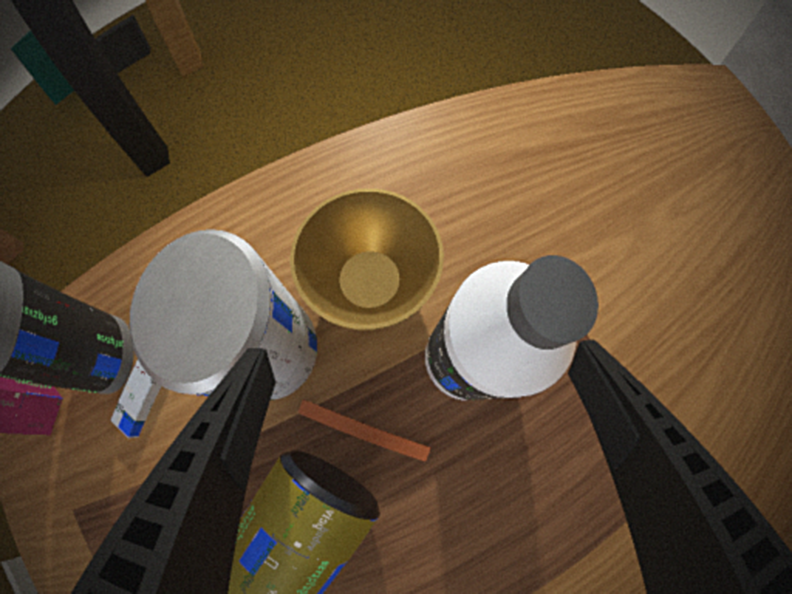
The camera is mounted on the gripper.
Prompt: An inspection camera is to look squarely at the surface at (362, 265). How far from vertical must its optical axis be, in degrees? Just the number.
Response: 0

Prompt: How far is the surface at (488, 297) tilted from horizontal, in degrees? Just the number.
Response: 58

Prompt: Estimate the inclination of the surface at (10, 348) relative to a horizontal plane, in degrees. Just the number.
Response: 90

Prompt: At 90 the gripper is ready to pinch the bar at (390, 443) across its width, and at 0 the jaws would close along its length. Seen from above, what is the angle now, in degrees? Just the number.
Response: 21

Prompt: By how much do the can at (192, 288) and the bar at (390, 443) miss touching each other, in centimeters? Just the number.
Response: 0.8

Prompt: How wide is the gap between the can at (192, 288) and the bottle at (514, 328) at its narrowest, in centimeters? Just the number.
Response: 7.3

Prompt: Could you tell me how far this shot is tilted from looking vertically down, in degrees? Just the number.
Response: 17

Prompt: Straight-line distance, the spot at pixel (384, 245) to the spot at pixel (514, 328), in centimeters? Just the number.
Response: 15.2

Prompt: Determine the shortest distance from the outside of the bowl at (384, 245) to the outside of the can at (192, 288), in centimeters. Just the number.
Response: 0.4

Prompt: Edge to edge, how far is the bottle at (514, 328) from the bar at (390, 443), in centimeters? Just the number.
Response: 3.7

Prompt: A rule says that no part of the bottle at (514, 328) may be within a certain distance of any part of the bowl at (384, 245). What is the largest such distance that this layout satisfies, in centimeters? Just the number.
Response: 1.2

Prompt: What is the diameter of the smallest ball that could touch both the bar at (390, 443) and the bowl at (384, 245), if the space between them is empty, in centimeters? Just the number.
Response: 5.9

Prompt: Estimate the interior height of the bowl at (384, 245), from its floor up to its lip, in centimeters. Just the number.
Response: 4.5

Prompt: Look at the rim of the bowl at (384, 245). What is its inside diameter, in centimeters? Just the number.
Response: 8.7

